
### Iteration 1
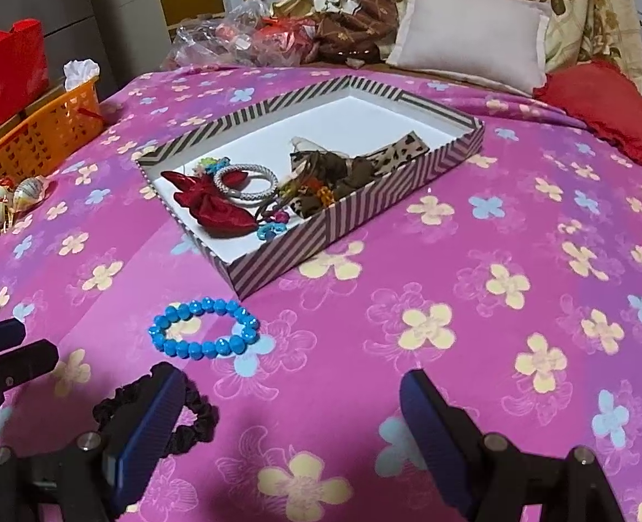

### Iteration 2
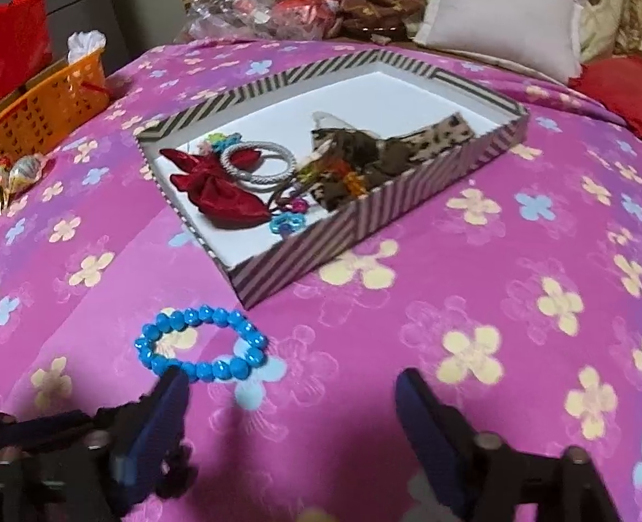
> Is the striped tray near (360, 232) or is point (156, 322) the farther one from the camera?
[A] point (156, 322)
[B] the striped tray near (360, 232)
B
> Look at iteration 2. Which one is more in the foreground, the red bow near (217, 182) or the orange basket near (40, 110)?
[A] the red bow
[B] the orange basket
A
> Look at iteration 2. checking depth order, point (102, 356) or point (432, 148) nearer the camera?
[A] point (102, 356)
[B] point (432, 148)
A
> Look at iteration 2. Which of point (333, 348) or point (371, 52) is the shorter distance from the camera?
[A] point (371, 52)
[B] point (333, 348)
B
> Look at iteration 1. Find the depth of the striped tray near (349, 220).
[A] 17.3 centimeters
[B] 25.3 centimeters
B
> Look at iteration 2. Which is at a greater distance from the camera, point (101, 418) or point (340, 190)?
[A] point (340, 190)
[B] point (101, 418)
A
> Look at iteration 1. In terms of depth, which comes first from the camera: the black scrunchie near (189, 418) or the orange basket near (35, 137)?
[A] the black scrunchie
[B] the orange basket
A
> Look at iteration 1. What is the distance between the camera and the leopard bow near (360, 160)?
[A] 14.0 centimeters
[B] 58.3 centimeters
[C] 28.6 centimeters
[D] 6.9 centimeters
C
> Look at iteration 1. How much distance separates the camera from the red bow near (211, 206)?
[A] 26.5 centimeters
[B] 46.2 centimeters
A
